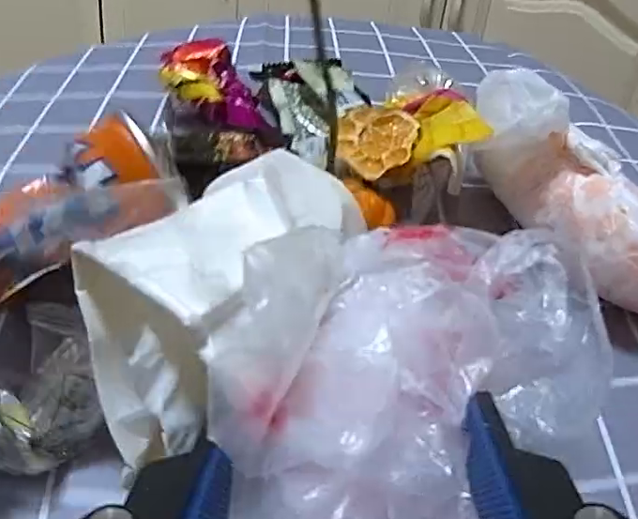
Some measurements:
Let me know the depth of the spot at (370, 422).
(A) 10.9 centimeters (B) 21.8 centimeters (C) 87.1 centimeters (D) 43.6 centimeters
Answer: (A)
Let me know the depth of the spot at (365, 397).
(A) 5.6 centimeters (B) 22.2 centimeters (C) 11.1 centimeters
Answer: (C)
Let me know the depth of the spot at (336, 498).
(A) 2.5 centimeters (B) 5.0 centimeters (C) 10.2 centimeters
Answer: (C)
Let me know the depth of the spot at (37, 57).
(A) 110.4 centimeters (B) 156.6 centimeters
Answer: (A)
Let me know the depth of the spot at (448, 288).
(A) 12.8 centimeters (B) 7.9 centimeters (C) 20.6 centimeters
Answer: (A)
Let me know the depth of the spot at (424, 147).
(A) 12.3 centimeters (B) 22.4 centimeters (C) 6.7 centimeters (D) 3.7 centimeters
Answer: (B)
